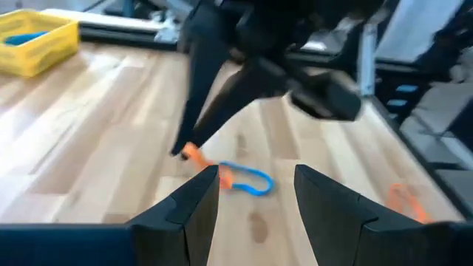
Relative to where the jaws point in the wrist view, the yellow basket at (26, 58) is 4.1 cm up.
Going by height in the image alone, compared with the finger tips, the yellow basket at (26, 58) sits higher.
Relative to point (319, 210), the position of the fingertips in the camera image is higher.
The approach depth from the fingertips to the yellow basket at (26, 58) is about 28.2 cm.
